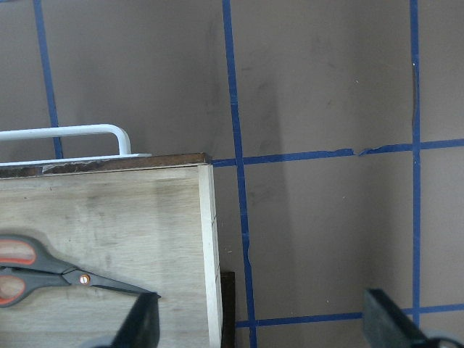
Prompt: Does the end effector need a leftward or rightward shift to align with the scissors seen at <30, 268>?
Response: left

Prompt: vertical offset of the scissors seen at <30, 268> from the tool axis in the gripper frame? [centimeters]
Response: down 5.7

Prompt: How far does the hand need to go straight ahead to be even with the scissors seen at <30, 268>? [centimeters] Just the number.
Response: 18.4

